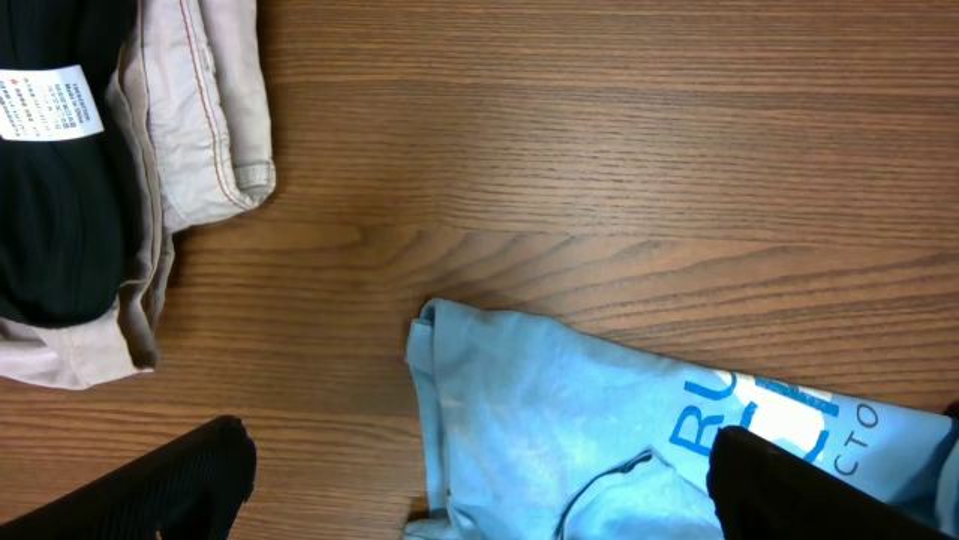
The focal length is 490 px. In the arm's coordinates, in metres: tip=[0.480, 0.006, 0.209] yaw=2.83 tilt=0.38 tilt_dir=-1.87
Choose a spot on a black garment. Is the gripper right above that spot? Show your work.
Black garment: at (71, 225)
Spot straight below the gripper: (480, 298)
Error right in the image ≈ -0.173 m
Error up in the image ≈ 0.042 m
Image right, in the arm's axes = (cos(yaw), sin(yaw)) = (cos(2.83), sin(2.83)) = (-0.952, 0.307)
Image up, in the arm's axes = (-sin(yaw), cos(yaw)) = (-0.307, -0.952)
Move = error right · image right + error up · image up = -0.173 · (-0.952, 0.307) + 0.042 · (-0.307, -0.952) = (0.152, -0.093) m
Goal = tip + move = (0.480, 0.006) + (0.152, -0.093) = (0.632, -0.087) m
Length of the move = √(0.152² + (-0.093)²) = 0.178 m
Lined up (within 0.02 m)? 0.178 ≥ 0.02, so no
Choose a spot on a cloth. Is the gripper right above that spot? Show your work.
Cloth: at (574, 420)
Spot straight below the gripper: (480, 298)
Error right in the image ≈ 0.057 m
Error up in the image ≈ -0.070 m
Image right, in the arm's axes = (cos(yaw), sin(yaw)) = (cos(2.83), sin(2.83)) = (-0.952, 0.307)
Image up, in the arm's axes = (-sin(yaw), cos(yaw)) = (-0.307, -0.952)
Move = error right · image right + error up · image up = 0.057 · (-0.952, 0.307) + (-0.070) · (-0.307, -0.952) = (-0.033, 0.084) m
Goal = tip + move = (0.480, 0.006) + (-0.033, 0.084) = (0.447, 0.090) m
Length of the move = √((-0.033)² + 0.084²) = 0.090 m
Lined up (within 0.02 m)? 0.090 ≥ 0.02, so no
